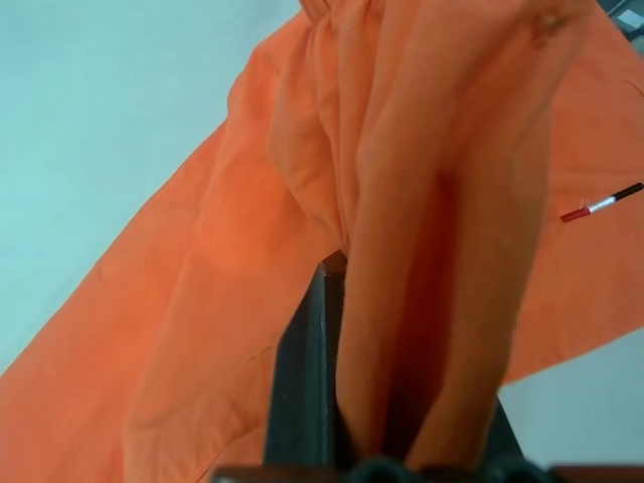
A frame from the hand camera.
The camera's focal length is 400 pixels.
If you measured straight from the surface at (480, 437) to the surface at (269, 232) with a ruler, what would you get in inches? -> 3 inches
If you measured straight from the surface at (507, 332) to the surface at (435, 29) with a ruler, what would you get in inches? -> 2 inches
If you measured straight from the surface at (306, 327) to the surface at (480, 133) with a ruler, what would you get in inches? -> 2 inches
